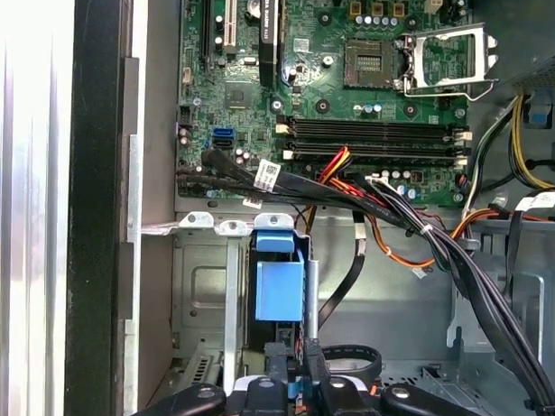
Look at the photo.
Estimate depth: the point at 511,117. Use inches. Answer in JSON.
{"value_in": 11.7}

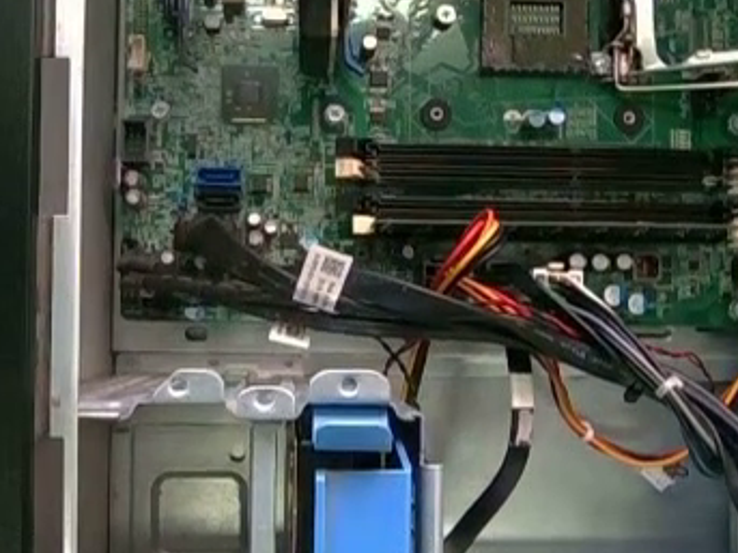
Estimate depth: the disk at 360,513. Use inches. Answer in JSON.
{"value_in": 7.1}

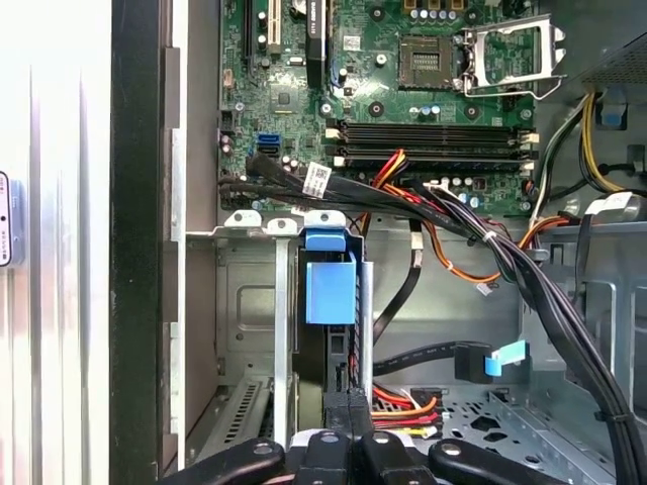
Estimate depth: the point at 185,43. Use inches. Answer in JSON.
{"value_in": 6.2}

